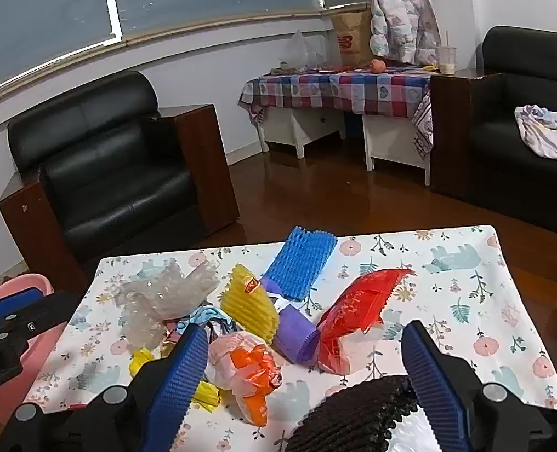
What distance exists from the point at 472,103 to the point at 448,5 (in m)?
0.842

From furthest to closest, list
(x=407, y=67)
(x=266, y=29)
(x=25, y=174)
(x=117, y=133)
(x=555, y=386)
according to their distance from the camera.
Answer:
(x=266, y=29), (x=407, y=67), (x=117, y=133), (x=25, y=174), (x=555, y=386)

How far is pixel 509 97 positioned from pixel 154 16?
192.7cm

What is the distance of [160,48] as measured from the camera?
165.9cm

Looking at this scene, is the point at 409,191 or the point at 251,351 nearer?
the point at 251,351

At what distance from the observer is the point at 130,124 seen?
5.025ft

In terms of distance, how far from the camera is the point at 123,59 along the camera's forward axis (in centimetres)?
155.0

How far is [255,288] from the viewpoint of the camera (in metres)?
0.291

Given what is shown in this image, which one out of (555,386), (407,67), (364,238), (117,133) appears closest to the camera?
(555,386)

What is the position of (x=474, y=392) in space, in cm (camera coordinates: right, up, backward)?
(5.0, -4.3, -6.8)

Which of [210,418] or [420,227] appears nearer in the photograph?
[210,418]

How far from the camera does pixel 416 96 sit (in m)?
1.301

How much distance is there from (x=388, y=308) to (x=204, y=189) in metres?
1.150

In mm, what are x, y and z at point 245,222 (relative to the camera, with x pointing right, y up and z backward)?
(-148, 14, -1527)

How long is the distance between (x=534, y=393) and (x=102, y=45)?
6.687 ft

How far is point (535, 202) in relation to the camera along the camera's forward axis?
100.9 cm

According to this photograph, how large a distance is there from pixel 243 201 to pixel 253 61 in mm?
1064

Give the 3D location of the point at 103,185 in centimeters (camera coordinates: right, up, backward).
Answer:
(-75.9, 17.9, -132.1)

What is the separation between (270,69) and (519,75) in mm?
1615

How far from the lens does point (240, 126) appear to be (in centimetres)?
223.2

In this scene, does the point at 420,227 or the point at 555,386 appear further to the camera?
the point at 420,227

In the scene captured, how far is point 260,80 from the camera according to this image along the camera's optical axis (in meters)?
2.031

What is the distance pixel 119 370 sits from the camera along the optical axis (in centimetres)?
29.0
